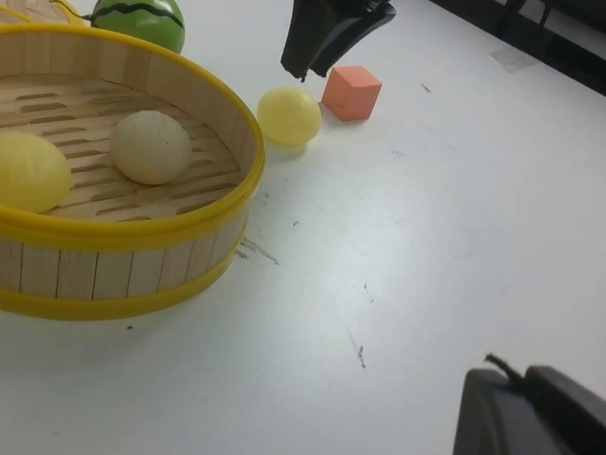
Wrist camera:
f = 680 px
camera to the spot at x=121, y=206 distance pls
Approximately 389 mm
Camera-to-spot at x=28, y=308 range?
Approximately 348 mm
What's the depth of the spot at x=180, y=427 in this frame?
Approximately 328 mm
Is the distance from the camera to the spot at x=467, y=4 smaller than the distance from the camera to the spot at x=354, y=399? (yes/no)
No
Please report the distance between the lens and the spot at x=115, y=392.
Approximately 331 mm
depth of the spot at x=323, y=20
Approximately 481 mm
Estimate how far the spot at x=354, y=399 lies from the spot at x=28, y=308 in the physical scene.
Approximately 183 mm
